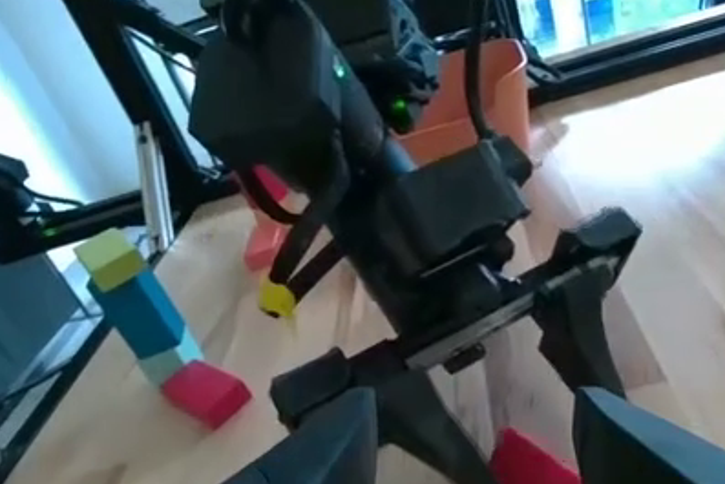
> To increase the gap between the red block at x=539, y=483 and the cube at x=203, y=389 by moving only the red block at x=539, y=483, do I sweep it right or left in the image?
right
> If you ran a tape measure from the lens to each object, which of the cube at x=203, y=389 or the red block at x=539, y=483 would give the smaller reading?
the red block
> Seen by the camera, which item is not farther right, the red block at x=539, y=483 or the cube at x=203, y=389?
the cube
